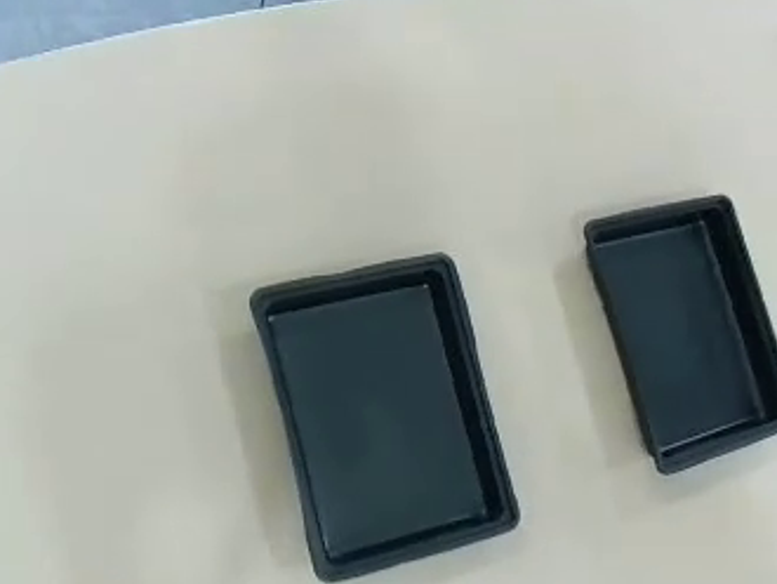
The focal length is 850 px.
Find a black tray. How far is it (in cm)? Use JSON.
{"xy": [401, 476], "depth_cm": 56.4}
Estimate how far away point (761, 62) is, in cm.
68.7
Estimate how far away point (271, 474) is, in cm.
54.5
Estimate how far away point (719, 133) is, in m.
0.66
